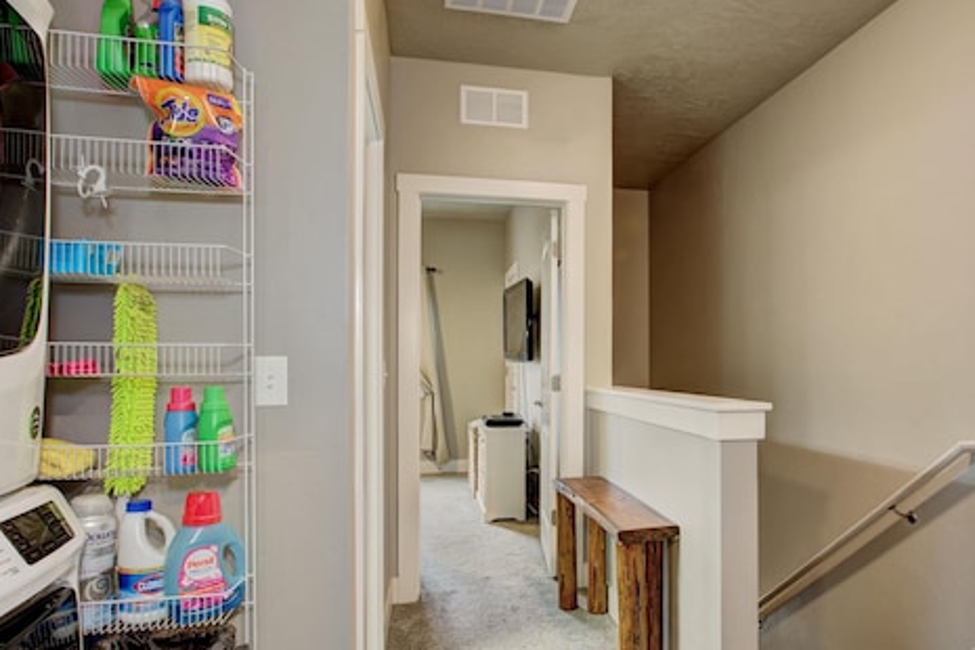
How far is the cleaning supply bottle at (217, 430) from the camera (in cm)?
130.5
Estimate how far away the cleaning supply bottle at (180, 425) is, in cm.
129.2
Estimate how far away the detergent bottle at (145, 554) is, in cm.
128.0
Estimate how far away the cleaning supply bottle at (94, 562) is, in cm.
125.3
